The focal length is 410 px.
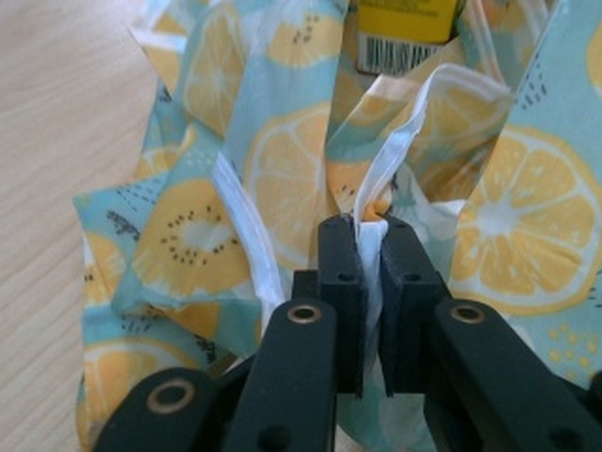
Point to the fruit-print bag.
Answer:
[523,206]

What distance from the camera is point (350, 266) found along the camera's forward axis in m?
0.083

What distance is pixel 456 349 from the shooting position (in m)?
0.060

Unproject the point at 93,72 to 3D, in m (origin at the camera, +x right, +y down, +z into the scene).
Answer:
(-0.114, -0.084, 0.228)

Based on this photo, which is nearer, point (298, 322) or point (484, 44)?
point (298, 322)

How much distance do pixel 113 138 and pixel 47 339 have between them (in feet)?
0.316

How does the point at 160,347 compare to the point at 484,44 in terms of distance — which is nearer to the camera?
the point at 160,347

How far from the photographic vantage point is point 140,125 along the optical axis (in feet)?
0.661

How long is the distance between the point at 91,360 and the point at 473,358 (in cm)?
9.2

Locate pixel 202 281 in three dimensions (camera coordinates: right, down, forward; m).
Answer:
(-0.028, 0.016, 0.120)

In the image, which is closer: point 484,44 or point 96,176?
point 484,44

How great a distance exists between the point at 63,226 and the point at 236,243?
0.097m

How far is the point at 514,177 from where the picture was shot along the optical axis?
110 mm

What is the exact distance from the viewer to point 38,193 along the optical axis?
186mm

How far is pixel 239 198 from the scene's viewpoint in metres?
0.122

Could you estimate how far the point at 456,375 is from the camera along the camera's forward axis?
0.060m

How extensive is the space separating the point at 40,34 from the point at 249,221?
0.227 m

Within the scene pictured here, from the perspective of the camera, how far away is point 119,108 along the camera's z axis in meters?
0.210
